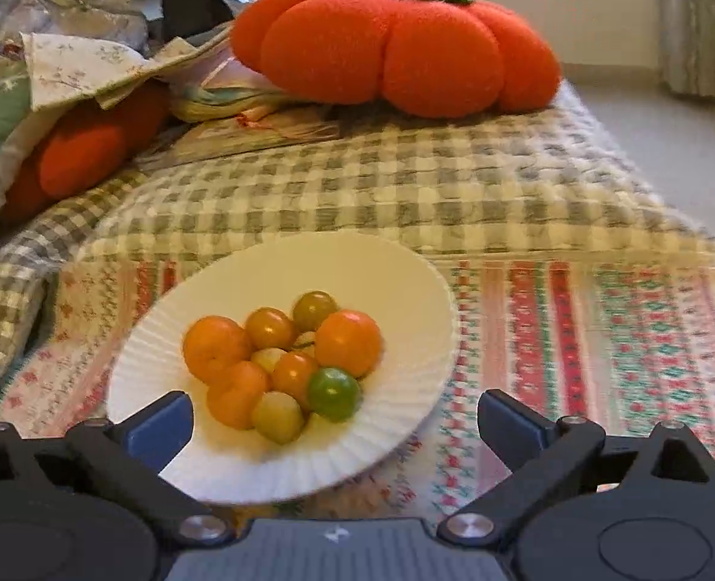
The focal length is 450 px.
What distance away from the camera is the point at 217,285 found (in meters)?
0.321

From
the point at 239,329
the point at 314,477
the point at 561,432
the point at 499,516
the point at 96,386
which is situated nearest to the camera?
the point at 499,516

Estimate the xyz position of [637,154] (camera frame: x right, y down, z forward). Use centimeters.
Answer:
(92.3, -44.1, 123.2)

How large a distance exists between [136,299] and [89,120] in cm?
29.5

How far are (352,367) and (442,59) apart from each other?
0.908 feet

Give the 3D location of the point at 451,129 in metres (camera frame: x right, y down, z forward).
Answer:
(0.086, -0.145, 0.385)

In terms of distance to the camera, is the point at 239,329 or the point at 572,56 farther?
the point at 572,56

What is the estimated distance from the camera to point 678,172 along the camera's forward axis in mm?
1120

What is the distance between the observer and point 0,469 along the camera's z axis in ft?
0.204

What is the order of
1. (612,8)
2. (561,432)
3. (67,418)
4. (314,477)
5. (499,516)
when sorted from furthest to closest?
(612,8)
(67,418)
(314,477)
(561,432)
(499,516)

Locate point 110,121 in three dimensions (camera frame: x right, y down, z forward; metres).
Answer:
(-0.320, -0.221, 0.498)

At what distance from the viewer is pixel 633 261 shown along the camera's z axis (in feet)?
0.917

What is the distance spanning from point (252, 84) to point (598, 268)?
1.479 ft

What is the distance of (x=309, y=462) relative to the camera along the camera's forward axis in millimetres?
198

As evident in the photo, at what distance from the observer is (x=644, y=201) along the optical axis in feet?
0.941

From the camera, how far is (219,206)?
36.3 cm

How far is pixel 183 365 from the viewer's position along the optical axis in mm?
278

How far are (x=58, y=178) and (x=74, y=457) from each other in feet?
1.809

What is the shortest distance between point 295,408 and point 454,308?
0.098 metres

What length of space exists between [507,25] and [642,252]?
0.848ft

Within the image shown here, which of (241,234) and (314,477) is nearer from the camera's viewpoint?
(314,477)

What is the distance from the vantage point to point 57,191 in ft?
1.602
